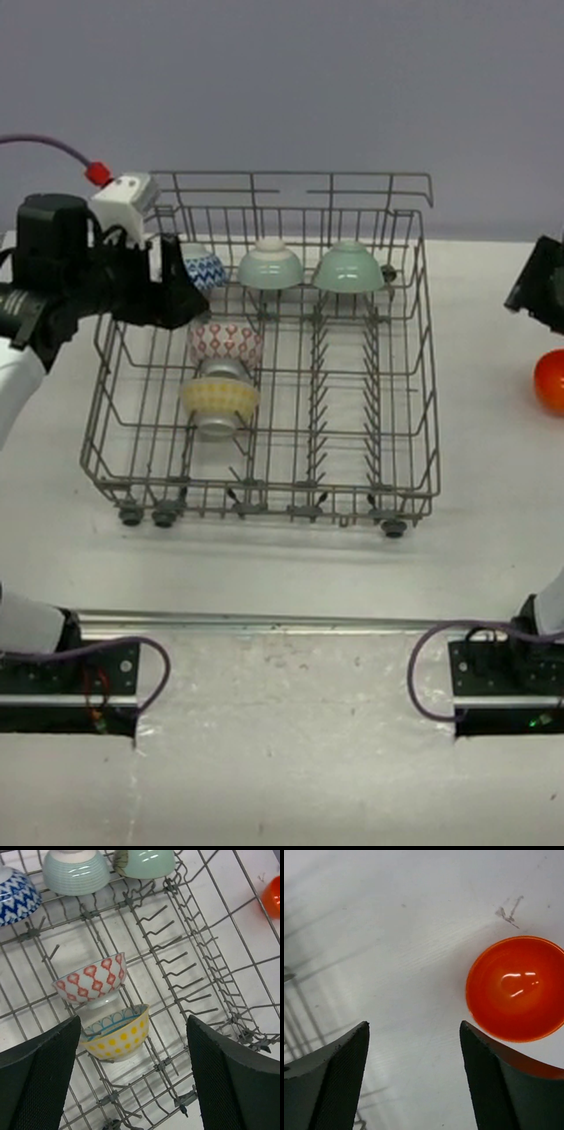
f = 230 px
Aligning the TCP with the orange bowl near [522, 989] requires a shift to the right.
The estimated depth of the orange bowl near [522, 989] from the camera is 27 cm.
